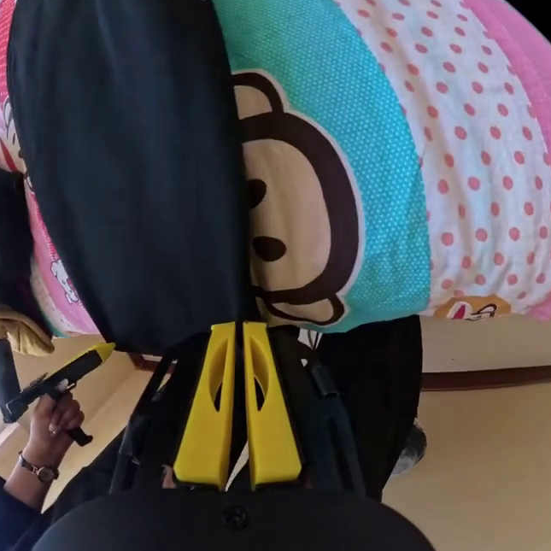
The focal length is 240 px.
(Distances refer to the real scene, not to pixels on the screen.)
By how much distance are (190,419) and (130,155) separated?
18.3 centimetres

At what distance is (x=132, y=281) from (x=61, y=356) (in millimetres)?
1325

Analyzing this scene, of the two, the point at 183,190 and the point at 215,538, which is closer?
the point at 215,538

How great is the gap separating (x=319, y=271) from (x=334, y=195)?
0.06m

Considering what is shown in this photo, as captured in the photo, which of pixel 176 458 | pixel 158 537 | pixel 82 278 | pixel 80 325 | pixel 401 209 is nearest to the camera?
pixel 158 537

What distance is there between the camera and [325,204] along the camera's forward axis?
0.16m

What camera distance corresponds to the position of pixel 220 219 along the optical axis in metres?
0.16

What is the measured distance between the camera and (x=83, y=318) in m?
0.32

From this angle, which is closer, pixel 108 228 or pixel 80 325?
pixel 108 228

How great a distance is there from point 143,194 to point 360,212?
0.15 metres

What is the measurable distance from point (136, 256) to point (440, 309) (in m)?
0.26

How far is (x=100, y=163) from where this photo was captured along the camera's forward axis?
153 millimetres

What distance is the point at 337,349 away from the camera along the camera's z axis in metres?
0.36

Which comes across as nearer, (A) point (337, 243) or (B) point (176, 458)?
(B) point (176, 458)

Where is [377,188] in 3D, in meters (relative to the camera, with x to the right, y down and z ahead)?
(0.064, -0.056, 0.144)

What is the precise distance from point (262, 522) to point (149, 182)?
198mm

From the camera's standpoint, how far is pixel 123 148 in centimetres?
14.7

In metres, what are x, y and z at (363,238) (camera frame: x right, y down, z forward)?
(0.058, -0.026, 0.157)

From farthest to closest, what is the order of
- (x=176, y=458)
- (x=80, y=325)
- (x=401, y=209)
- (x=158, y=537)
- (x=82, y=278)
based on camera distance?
(x=80, y=325) → (x=82, y=278) → (x=401, y=209) → (x=176, y=458) → (x=158, y=537)

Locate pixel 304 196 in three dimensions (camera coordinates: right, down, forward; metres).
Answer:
(0.020, -0.053, 0.157)

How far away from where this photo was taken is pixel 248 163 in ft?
0.52

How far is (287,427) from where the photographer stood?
6.3 cm

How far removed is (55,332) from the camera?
0.40m
